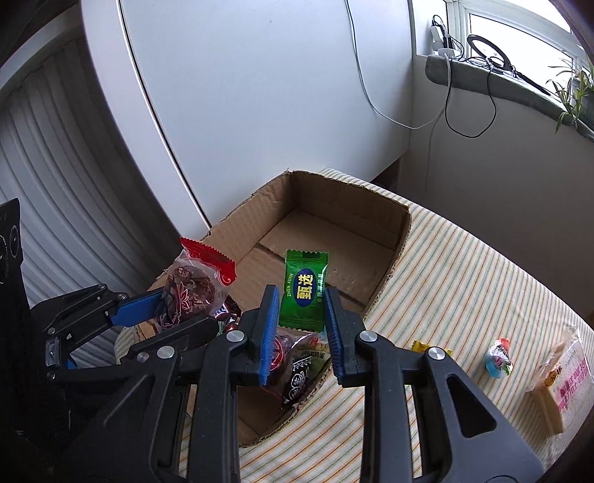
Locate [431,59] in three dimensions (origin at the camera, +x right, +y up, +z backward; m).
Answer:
(0.337, 0.442, -0.373)

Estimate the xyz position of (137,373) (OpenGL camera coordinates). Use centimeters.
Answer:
(-5.2, -4.5, -5.0)

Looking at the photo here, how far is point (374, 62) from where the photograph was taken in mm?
340

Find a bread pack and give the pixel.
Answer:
(564, 383)

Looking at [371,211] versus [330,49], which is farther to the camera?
[330,49]

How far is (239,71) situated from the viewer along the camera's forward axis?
0.21 metres

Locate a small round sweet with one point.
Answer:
[498, 357]

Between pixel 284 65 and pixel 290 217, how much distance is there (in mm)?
209

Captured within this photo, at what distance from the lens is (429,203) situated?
0.66 metres

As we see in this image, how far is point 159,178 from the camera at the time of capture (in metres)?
0.20

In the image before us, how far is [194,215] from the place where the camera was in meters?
0.26

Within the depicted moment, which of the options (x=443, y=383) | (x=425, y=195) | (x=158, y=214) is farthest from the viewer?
(x=425, y=195)

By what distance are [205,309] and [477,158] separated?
660mm

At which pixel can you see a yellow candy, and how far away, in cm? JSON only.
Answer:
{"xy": [421, 346], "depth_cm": 16.5}

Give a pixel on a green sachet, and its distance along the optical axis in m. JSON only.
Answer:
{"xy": [305, 288], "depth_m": 0.117}

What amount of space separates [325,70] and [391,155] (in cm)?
35.1

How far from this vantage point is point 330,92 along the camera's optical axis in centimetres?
31.7

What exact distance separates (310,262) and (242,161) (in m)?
0.20

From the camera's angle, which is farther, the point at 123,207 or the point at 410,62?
the point at 410,62

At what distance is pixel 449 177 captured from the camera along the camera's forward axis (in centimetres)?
54.0

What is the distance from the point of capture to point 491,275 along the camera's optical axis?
0.643ft

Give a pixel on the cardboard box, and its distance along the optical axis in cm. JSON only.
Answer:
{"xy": [371, 219], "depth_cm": 24.5}
